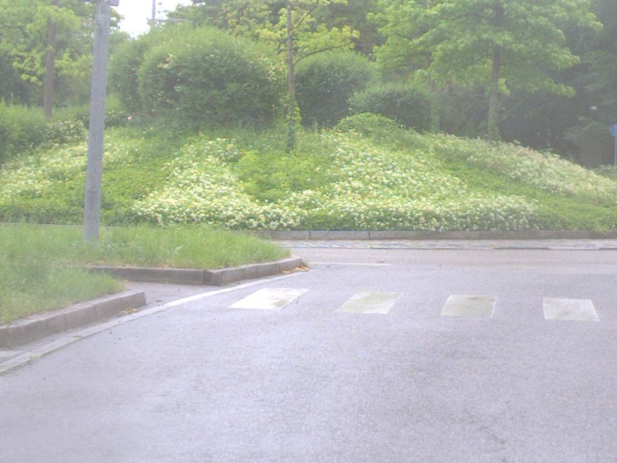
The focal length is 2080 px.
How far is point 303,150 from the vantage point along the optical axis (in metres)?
39.3

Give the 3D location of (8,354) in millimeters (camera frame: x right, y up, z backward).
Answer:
(-2179, -885, -15172)

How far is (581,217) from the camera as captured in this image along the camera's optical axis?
37224mm

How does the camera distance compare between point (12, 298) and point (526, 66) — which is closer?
point (12, 298)

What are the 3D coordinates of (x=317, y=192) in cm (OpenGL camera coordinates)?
(16, 69, -3727)

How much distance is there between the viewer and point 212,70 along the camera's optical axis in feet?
134

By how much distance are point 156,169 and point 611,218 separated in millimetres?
8610

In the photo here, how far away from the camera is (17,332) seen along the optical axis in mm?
15515

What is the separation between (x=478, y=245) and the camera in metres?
35.1

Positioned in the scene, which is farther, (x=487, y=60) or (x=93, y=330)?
(x=487, y=60)

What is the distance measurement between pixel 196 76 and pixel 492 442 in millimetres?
30110

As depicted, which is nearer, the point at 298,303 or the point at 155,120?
the point at 298,303

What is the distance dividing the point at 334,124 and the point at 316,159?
20.3 feet

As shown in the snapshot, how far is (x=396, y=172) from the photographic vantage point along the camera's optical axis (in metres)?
38.3

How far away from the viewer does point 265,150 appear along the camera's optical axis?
40.4 meters

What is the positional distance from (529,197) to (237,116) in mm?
6144

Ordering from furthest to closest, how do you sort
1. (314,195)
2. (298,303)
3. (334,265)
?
(314,195)
(334,265)
(298,303)

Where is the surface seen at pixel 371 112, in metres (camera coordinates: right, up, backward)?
(1.38, 2.57, -44.94)

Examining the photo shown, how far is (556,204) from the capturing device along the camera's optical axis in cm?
3855

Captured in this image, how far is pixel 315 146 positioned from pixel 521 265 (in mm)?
9760

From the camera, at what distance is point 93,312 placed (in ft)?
58.3

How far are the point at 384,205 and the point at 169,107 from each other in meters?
7.55

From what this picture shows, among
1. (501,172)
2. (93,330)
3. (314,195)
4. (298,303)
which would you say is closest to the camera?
(93,330)
